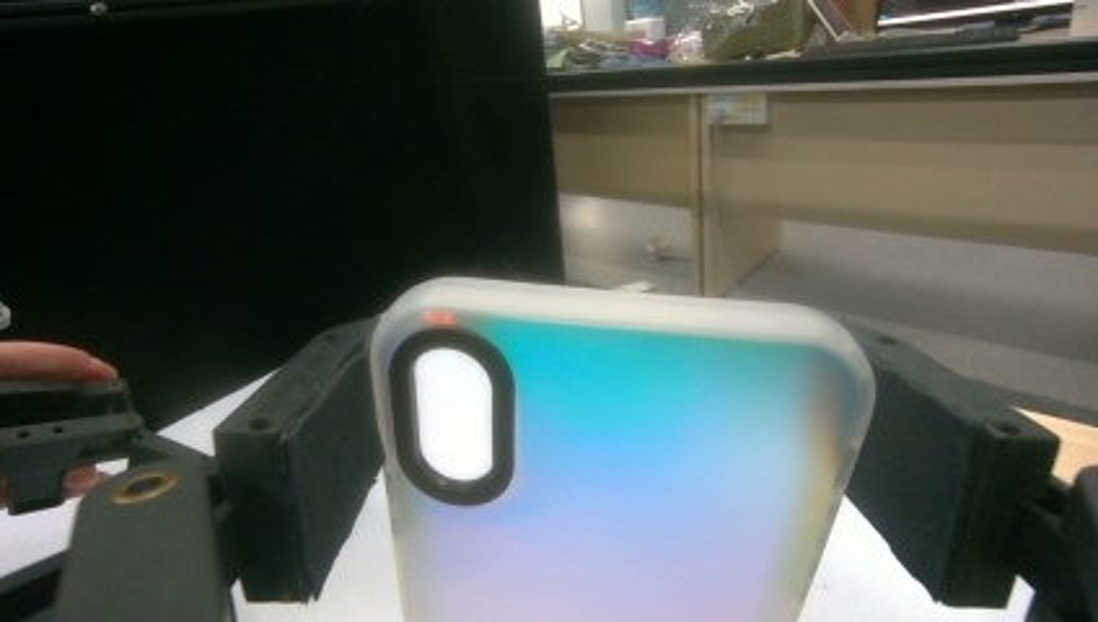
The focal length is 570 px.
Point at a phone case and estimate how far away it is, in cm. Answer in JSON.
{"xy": [635, 504], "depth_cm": 8.6}
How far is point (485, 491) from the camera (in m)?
0.09
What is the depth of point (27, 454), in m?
0.21
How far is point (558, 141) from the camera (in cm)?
198.7
